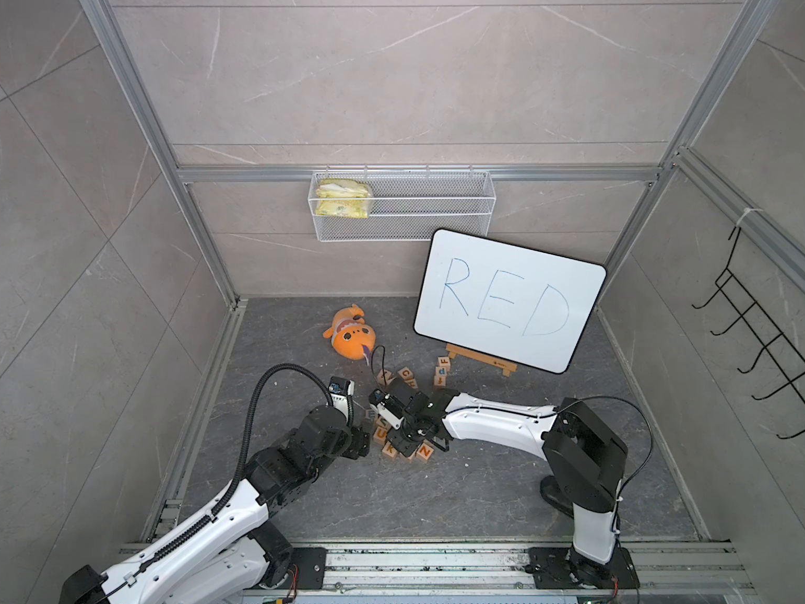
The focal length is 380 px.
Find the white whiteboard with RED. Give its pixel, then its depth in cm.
(478, 294), 97.3 cm
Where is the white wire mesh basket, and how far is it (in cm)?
(365, 204), 89.4 cm
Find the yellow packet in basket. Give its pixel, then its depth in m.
(347, 199), 0.894 m
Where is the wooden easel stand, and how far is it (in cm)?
(507, 367), 101.0 cm
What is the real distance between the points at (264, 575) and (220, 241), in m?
0.873
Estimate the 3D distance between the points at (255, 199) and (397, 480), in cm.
79.7
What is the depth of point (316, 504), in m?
0.836
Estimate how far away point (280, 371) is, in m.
0.608
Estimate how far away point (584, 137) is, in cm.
88.9
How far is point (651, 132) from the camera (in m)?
0.884
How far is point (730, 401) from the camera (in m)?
0.792
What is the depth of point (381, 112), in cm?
84.3
